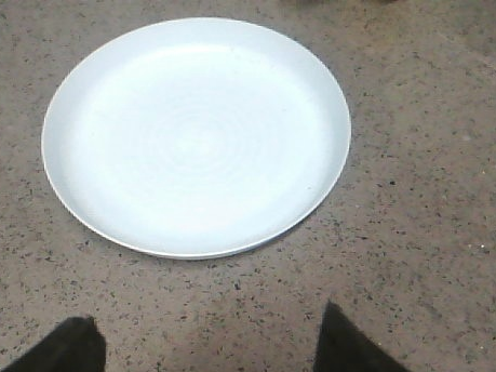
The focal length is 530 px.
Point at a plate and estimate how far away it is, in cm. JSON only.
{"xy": [196, 134], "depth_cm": 33.6}
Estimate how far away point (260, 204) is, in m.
0.307
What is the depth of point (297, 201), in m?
0.303
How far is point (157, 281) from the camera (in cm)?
28.9
